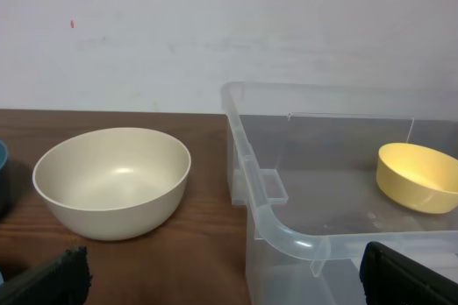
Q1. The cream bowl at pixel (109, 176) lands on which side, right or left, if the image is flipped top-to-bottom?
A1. left

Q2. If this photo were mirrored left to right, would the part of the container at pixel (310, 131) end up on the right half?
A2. no

